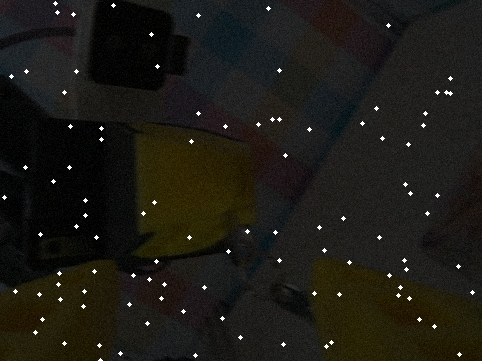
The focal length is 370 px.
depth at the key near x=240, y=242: 0.12 m
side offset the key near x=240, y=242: Right by 0.01 m
